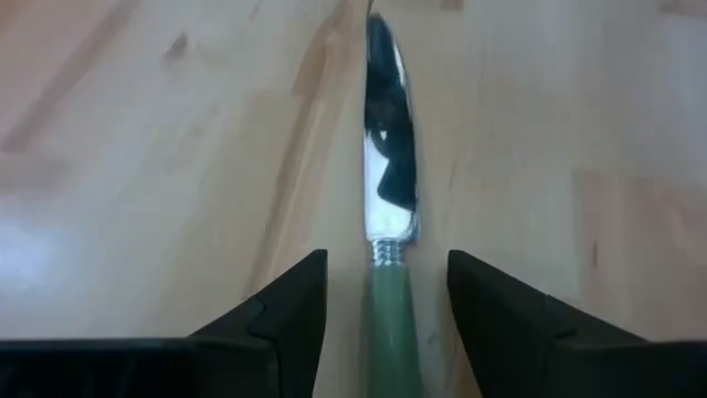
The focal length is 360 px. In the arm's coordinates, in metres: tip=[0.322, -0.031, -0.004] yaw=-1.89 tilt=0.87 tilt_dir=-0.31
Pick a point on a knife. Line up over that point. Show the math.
Knife: at (389, 210)
Spot straight below the gripper: (389, 264)
Gap right in the picture ≈ 0.001 m
Gap up in the picture ≈ 0.017 m
Picture right, in the arm's axes = (cos(yaw), sin(yaw)) = (cos(-1.89), sin(-1.89)) = (-0.314, -0.949)
Picture up, in the arm's axes = (-sin(yaw), cos(yaw)) = (0.949, -0.314)
Move = gap right · picture right + gap up · picture up = 0.001 · (-0.314, -0.949) + 0.017 · (0.949, -0.314) = (0.016, -0.006) m
New position = tip + move = (0.322, -0.031) + (0.016, -0.006) = (0.338, -0.037) m
Distance to move = √(0.016² + (-0.006)²) = 0.017 m
Lined up to begin with (within 0.02 m)? 0.017 < 0.02, so yes
